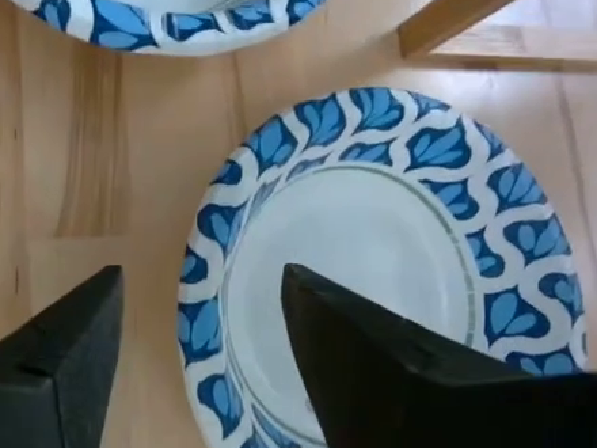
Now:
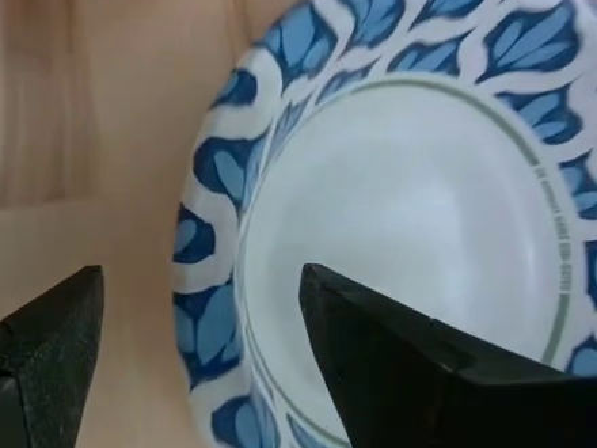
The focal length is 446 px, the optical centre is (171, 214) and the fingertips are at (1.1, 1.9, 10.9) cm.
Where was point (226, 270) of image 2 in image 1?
[214, 290]
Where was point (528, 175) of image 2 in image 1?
[445, 241]
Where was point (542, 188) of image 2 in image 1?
[455, 251]
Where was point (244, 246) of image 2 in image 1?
[229, 275]
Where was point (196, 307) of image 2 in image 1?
[192, 313]
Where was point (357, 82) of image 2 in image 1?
[317, 166]
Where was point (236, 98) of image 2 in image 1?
[228, 179]
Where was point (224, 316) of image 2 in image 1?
[210, 321]
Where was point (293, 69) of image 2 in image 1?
[266, 162]
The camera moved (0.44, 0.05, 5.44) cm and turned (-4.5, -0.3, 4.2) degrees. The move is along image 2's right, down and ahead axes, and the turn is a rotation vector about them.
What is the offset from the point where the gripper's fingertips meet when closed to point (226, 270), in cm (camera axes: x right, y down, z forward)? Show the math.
Same point in image 1: (214, 290)
Lens distortion: small
Corrected for the turn = (214, 290) rotated by (4.5, 0.3, -4.2) degrees = (220, 251)
Disparity in y = 251 - 270 = -19 px
Pixels from centre = 251 - 214 = 37 px
Depth = (focal length * move down - pixels from centre * move ahead) / disparity = (446 * 0.05 - 37 * 5.44) / (-19) = (22.3 - 201.28) / (-19) = -178.98 / (-19) = 9.4 cm
Right of the camera = (x - centre x) * depth / focal length = (226 - 171) * 9.4 / 446 = 1.2 cm
Down from the camera = (y - centre y) * depth / focal length = (270 - 214) * 9.4 / 446 = 1.2 cm
From the fingertips = (right, down, depth) - fingertips = (1.2, 1.2, 9.4) - (1.1, 1.9, 10.9) = (0.1, -0.7, -1.5) cm
Would the fingertips close on that exact spot? maybe
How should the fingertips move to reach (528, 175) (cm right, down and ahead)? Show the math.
Same point in image 1: (445, 241)
Lens distortion: small
Corrected for the turn = (445, 241) rotated by (4.5, 0.3, -4.2) degrees = (448, 186)
Disparity in x = 448 - 528 = -80 px
Pixels from centre = 448 - 171 = 277 px
Depth = (focal length * move right - pixels from centre * move ahead) / disparity = (446 * 0.44 - 277 * 5.44) / (-80) = (196.24 - 1506.88) / (-80) = -1310.64 / (-80) = 16.4 cm
Right of the camera ≈ 13.3 cm
Down from the camera ≈ -1.5 cm
From the fingertips = (right, down, depth) - fingertips = (13.3, -1.5, 16.4) - (1.1, 1.9, 10.9) = (12.2, -3.4, 5.5) cm
Would the fingertips close on that exact spot? no
